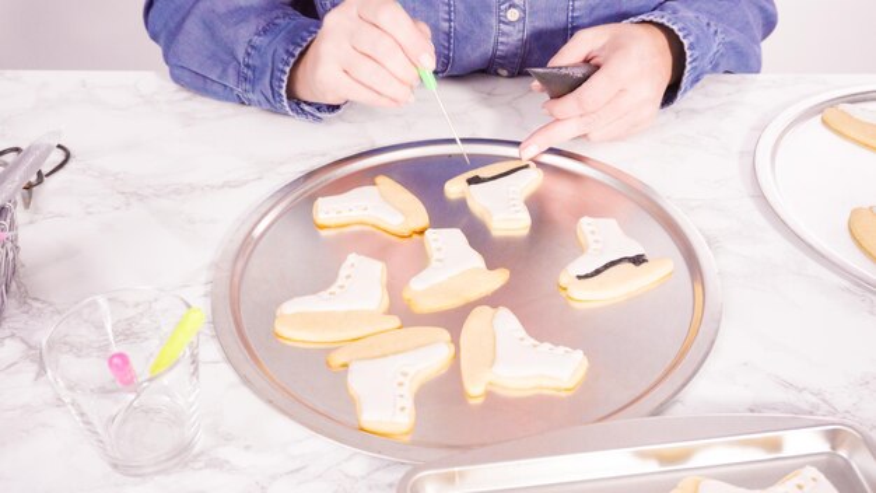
Query: By how much does the camera's distance to the piping bag at (563, 77) exceed its distance to the yellow decorating tool at (178, 339) (millimeters)? Tell me briefly.
Result: by 258 mm
Query: By how much does the camera's distance to the green scribe tool at (434, 88) exceed its distance to the ice skate shaped cookie at (512, 356) (millimeters)? Tell me briefly.
Result: by 185 mm
Query: Depth estimate for the point at (694, 136), please. In millimeters, please. Tell me briefly.
Result: I'd say 1125 mm.
Query: What is the distance between the camera and the glass cup (millimeters)? Tell me briefly.
Result: Maybe 847 mm.
